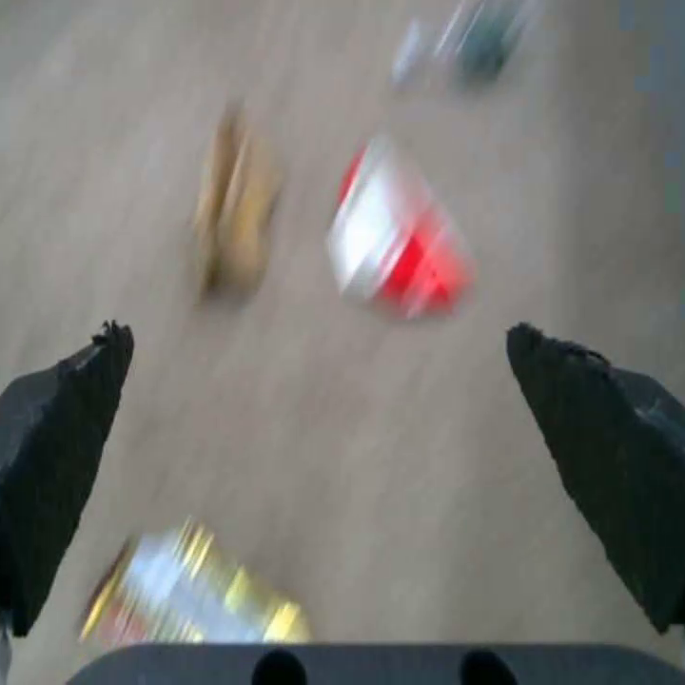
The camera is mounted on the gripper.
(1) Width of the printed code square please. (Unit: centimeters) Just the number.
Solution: not found
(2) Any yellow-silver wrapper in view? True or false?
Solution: true
